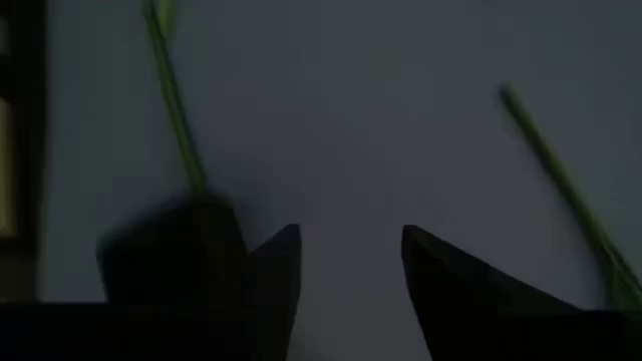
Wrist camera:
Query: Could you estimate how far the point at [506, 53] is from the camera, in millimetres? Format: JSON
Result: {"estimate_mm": 157}
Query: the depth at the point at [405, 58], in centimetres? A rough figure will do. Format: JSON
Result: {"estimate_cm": 16}
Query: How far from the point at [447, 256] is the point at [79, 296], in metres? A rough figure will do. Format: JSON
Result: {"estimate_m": 0.18}
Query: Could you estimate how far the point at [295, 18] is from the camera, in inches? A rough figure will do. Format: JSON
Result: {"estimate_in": 6}
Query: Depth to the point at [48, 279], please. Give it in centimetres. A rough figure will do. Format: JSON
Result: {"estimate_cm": 16}
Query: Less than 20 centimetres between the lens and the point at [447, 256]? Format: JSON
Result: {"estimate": true}
